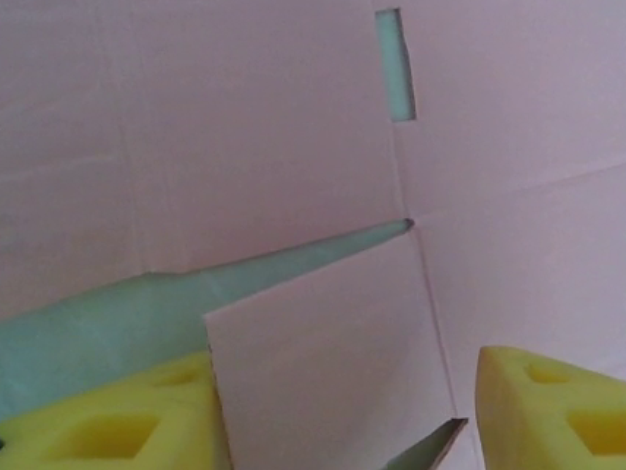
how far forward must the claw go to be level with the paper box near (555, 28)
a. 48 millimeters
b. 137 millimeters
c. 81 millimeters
a
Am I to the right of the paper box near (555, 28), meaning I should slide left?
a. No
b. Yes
a
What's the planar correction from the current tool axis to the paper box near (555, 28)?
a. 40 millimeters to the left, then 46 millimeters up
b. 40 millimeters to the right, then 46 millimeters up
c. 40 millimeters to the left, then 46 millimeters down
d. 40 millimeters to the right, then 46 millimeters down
b
